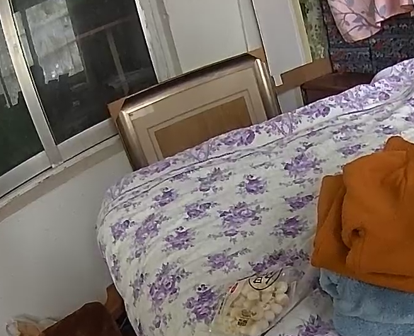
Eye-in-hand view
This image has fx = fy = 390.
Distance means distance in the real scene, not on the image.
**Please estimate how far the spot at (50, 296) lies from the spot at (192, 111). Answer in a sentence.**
The actual distance between the spot at (50, 296) and the spot at (192, 111) is close to 98 cm.

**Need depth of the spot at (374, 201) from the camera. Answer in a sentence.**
The distance from the camera to the spot at (374, 201) comes out to 31 cm.

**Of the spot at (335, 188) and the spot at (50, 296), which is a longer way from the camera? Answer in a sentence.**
Of the spot at (335, 188) and the spot at (50, 296), the one with the larger depth is the spot at (50, 296).

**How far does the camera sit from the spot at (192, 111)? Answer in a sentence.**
The photo places the spot at (192, 111) at a depth of 153 cm.

